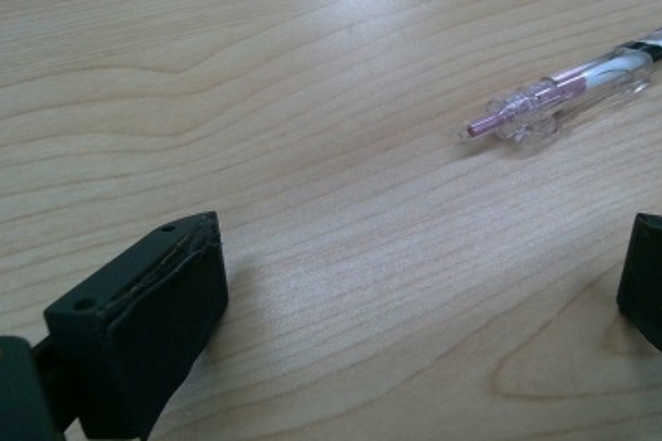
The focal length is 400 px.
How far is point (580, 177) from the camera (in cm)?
10.9
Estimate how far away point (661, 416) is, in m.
0.085
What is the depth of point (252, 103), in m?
0.120
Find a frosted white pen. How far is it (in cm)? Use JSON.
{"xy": [525, 114], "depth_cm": 10.7}
